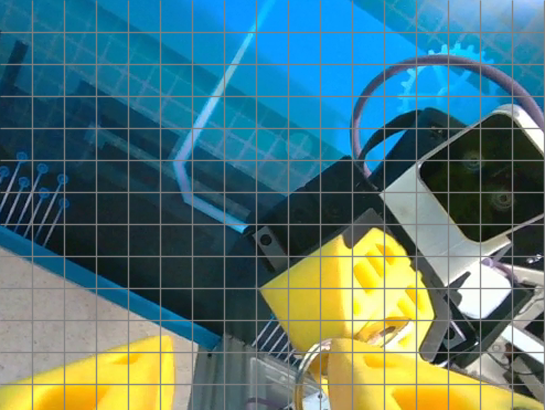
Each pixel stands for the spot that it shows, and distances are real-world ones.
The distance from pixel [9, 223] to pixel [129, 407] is 791mm.
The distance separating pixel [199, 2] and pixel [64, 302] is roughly 494mm.
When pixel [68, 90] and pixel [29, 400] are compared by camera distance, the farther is pixel [68, 90].
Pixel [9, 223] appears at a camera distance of 719mm.
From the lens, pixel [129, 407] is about 62mm away.
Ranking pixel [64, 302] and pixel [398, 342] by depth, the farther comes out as pixel [64, 302].
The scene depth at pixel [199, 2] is 608mm.
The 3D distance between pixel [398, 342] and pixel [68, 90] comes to 658mm.
